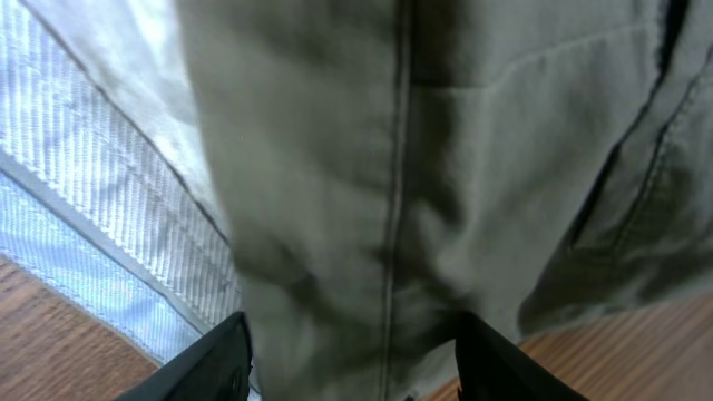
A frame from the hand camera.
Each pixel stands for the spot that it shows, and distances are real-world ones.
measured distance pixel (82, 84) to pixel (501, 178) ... 4.9 in
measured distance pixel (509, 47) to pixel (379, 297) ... 3.6 in
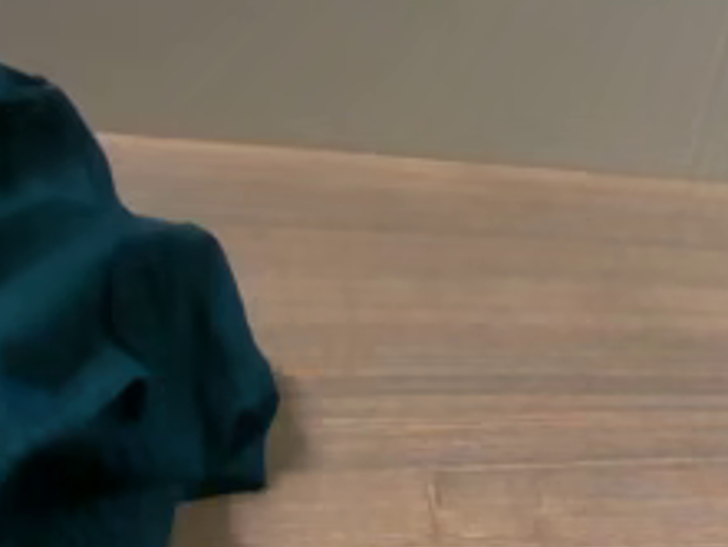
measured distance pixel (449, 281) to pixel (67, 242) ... 8.0 in
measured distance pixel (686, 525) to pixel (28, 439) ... 8.8 in
